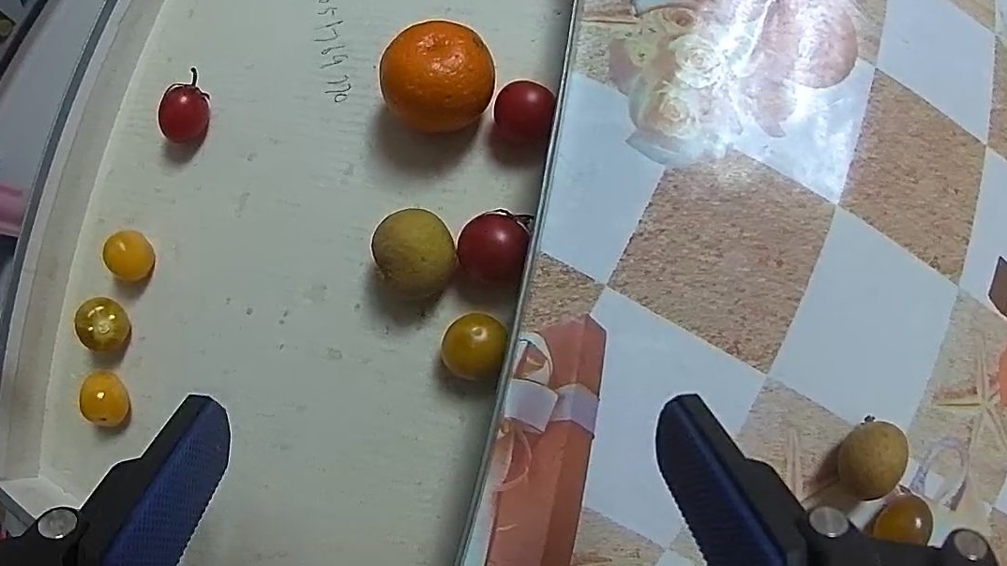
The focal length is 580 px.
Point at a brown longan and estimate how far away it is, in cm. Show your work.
Pixel: (413, 252)
Edge pixels: (394, 213), (434, 293)
Size in pixels = √((434 - 394)² + (293 - 213)²) = 89 px
Physical size ≈ 2.8 cm
Depth = focal length × physical size / size in pixels = 580 × 2.8 / 89 = 18.2 cm
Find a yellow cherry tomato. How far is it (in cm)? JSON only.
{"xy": [127, 254], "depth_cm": 20.5}
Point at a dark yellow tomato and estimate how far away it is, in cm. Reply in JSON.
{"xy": [901, 521], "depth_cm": 12.7}
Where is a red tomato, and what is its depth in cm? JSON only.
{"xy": [183, 112], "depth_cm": 21.0}
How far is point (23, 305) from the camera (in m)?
0.206
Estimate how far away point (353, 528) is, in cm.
18.2
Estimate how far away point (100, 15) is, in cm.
21.9
